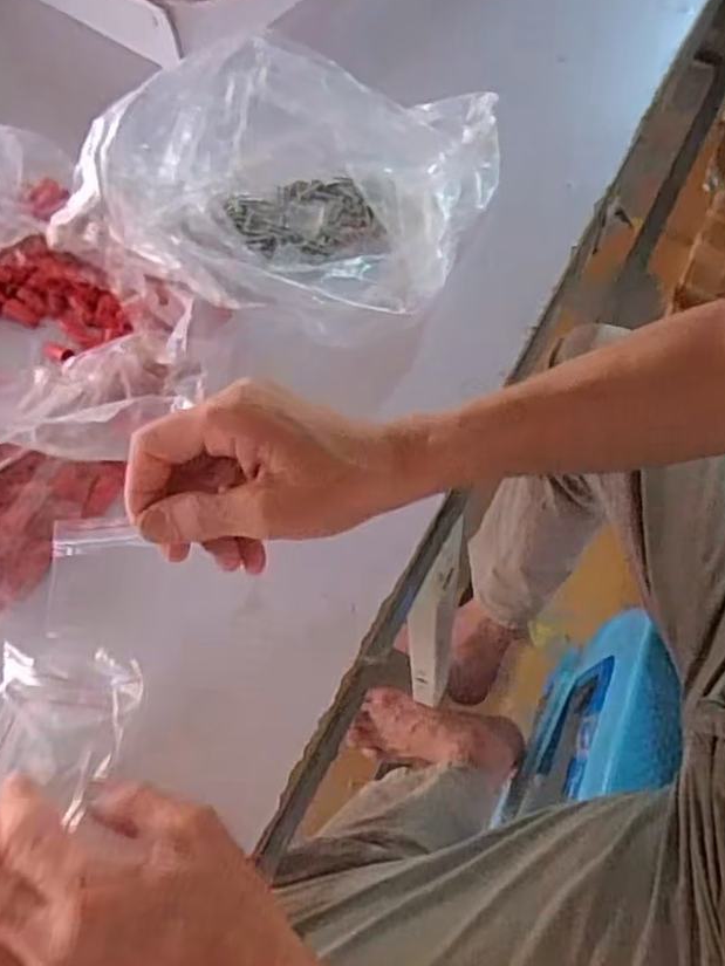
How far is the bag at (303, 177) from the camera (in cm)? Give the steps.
Opposite edges: (88, 132), (469, 228)
Actual span ~ 26.3 cm
Span in the image = sqrt((469 - 88)**2 + (228 - 132)**2) = 393 px
Focal length ~ 770 px
Distance = focal length * actual span / span in the image = 770 * 26.3 / 393 = 51.5 cm
